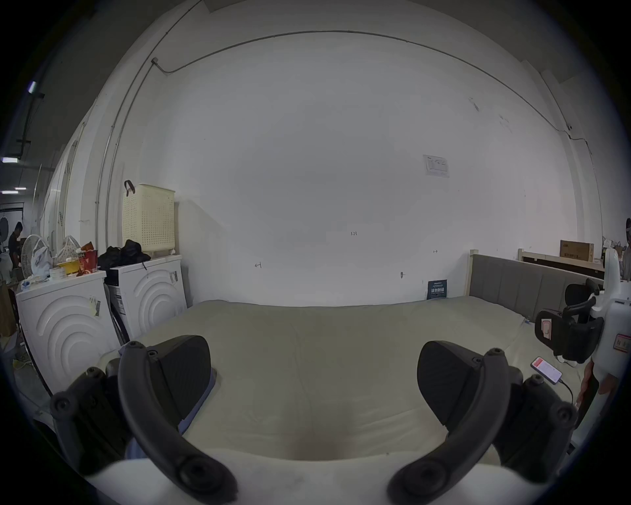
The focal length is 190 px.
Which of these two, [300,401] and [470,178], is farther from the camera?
[470,178]

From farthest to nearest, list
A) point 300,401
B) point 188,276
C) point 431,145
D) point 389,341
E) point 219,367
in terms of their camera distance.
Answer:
point 188,276 → point 431,145 → point 389,341 → point 219,367 → point 300,401

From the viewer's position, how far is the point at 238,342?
695mm

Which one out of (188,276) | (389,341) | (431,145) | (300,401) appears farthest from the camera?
(188,276)

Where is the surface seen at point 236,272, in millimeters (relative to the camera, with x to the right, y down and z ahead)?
(-556, 134, 1224)

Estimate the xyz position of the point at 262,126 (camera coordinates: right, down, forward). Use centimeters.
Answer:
(-39.4, -93.1, 112.2)

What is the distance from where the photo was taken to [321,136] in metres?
1.116

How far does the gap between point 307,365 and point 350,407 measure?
0.768 feet

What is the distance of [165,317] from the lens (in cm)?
89.3

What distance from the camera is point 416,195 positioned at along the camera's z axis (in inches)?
44.21

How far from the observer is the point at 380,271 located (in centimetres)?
117.6

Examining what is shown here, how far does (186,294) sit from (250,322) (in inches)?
31.47

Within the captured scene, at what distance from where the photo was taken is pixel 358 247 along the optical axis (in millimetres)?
1171

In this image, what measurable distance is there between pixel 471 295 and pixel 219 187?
6.585ft

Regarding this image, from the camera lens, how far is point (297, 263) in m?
1.197

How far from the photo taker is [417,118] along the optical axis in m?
1.057

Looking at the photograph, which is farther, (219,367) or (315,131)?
(315,131)

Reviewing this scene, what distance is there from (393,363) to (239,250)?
111.5 cm

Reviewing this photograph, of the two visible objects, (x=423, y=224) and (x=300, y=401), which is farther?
(x=423, y=224)

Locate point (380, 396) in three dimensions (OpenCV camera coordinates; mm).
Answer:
(180, 399, 396)

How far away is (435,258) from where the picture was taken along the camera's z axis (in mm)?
1151

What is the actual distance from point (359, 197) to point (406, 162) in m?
0.448

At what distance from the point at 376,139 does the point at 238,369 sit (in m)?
1.496
